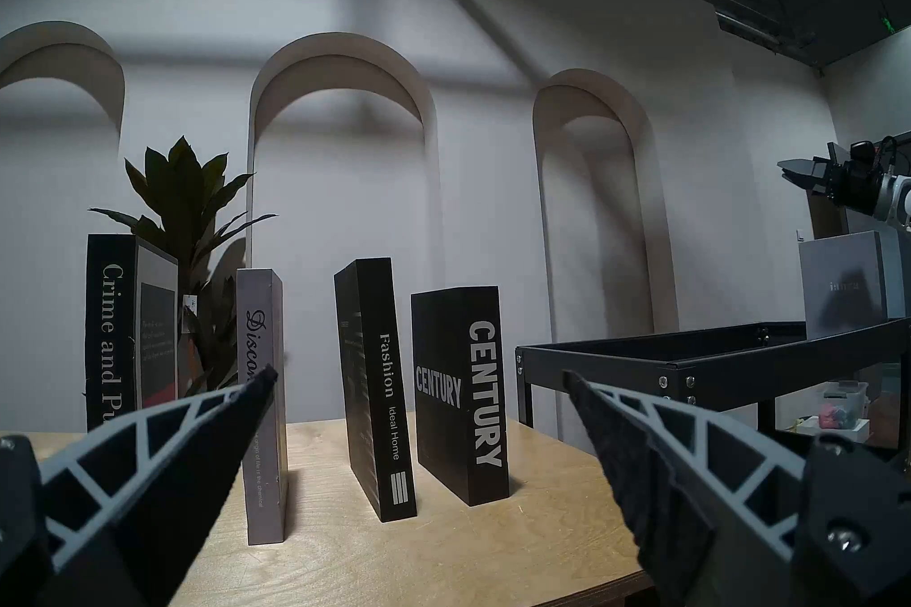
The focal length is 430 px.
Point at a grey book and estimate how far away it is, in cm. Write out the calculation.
Location: (256, 284)
Endpoints: (258, 269), (266, 543)
Size in pixels = sqrt((266 - 258)^2 + (543 - 269)^2) = 274 px
Real size: about 23.8 cm
Distance = focal length * real size / size in pixels = 430 * 23.8 / 274 = 37.4 cm
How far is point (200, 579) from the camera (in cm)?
28.7
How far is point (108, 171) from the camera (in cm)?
165.6
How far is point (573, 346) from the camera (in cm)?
78.9
